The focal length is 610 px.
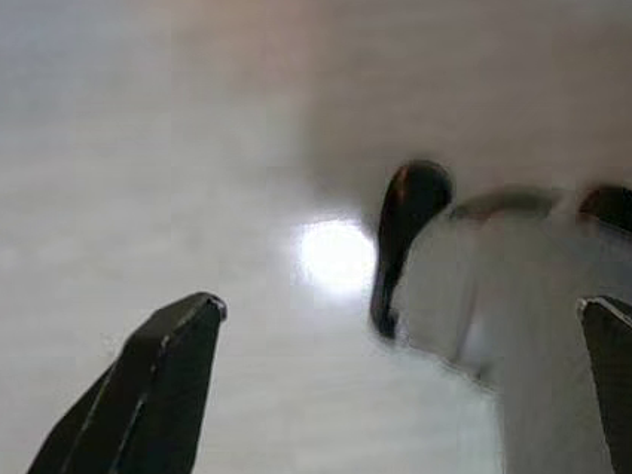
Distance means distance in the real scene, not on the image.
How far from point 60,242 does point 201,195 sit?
15.1 centimetres

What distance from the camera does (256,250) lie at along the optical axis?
63.0cm

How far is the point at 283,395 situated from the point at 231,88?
330mm

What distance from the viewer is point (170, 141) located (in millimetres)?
606

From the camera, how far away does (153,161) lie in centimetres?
60.9

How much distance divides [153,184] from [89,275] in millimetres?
116

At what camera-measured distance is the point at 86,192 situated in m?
0.617

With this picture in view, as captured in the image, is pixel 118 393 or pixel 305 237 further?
pixel 305 237

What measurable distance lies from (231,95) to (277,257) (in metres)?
0.168

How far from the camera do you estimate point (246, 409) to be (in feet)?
2.216

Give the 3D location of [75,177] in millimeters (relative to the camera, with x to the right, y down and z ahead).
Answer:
(-234, -58, 613)

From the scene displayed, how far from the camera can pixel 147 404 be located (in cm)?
7.8

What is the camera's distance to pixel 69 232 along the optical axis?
62.7 centimetres

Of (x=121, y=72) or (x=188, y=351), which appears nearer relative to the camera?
(x=188, y=351)

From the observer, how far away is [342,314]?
0.648m

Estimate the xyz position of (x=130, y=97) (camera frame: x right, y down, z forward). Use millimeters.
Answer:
(-178, -135, 599)
